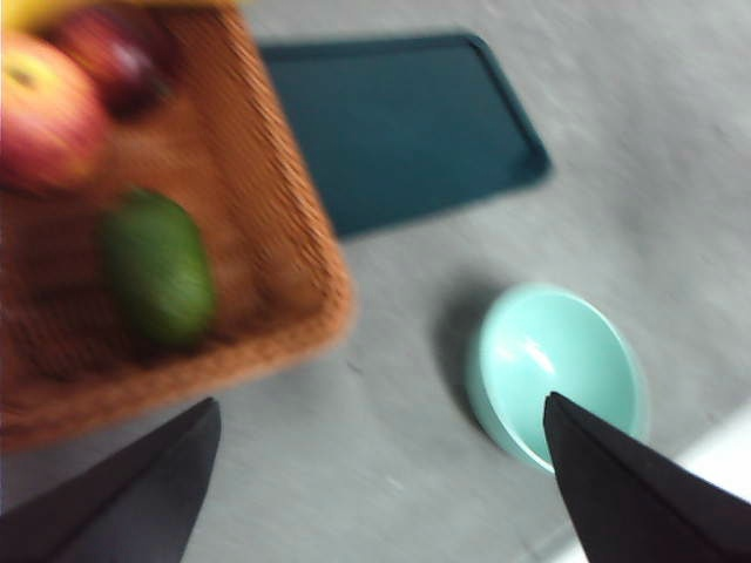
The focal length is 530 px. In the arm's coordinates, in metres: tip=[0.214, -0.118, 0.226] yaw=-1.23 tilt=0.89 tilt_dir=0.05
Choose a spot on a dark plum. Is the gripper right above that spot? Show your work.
Dark plum: at (116, 60)
Going straight down, the gripper lands at: (261, 499)
Offset right in the picture ≈ -0.112 m
Offset up in the picture ≈ 0.216 m
Picture right, in the arm's axes = (cos(yaw), sin(yaw)) = (cos(-1.23), sin(-1.23)) = (0.334, -0.942)
Picture up, in the arm's axes = (-sin(yaw), cos(yaw)) = (0.942, 0.334)
Move = offset right × picture right + offset up × picture up = -0.112 × (0.334, -0.942) + 0.216 × (0.942, 0.334) = (0.166, 0.178) m
New position = tip + move = (0.214, -0.118) + (0.166, 0.178) = (0.380, 0.060) m
Distance to move = √(0.166² + 0.178²) = 0.243 m
Lined up (within 0.02 m)? 0.243 ≥ 0.02, so no
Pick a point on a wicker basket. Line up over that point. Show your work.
Wicker basket: at (293, 235)
Going straight down, the gripper lands at: (261, 499)
Offset right in the picture ≈ -0.003 m
Offset up in the picture ≈ 0.140 m
Picture right, in the arm's axes = (cos(yaw), sin(yaw)) = (cos(-1.23), sin(-1.23)) = (0.334, -0.942)
Picture up, in the arm's axes = (-sin(yaw), cos(yaw)) = (0.942, 0.334)
Move = offset right × picture right + offset up × picture up = -0.003 × (0.334, -0.942) + 0.140 × (0.942, 0.334) = (0.131, 0.050) m
New position = tip + move = (0.214, -0.118) + (0.131, 0.050) = (0.345, -0.068) m
Distance to move = √(0.131² + 0.050²) = 0.140 m
Lined up before moving (within 0.02 m)? 0.140 ≥ 0.02, so no
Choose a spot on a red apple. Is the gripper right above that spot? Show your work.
Red apple: at (41, 116)
Going straight down, the gripper lands at: (261, 499)
Offset right in the picture ≈ -0.133 m
Offset up in the picture ≈ 0.158 m
Picture right, in the arm's axes = (cos(yaw), sin(yaw)) = (cos(-1.23), sin(-1.23)) = (0.334, -0.942)
Picture up, in the arm's axes = (-sin(yaw), cos(yaw)) = (0.942, 0.334)
Move = offset right × picture right + offset up × picture up = -0.133 × (0.334, -0.942) + 0.158 × (0.942, 0.334) = (0.104, 0.178) m
New position = tip + move = (0.214, -0.118) + (0.104, 0.178) = (0.318, 0.060) m
Distance to move = √(0.104² + 0.178²) = 0.206 m
Lined up (within 0.02 m)? 0.206 ≥ 0.02, so no
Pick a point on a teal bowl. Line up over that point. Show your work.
Teal bowl: at (557, 370)
Going straight down, the gripper lands at: (261, 499)
Offset right in the picture ≈ 0.212 m
Offset up in the picture ≈ 0.097 m
Picture right, in the arm's axes = (cos(yaw), sin(yaw)) = (cos(-1.23), sin(-1.23)) = (0.334, -0.942)
Picture up, in the arm's axes = (-sin(yaw), cos(yaw)) = (0.942, 0.334)
Move = offset right × picture right + offset up × picture up = 0.212 × (0.334, -0.942) + 0.097 × (0.942, 0.334) = (0.162, -0.167) m
New position = tip + move = (0.214, -0.118) + (0.162, -0.167) = (0.376, -0.285) m
Distance to move = √(0.162² + (-0.167)²) = 0.233 m
Lined up before moving (within 0.02 m)? 0.233 ≥ 0.02, so no
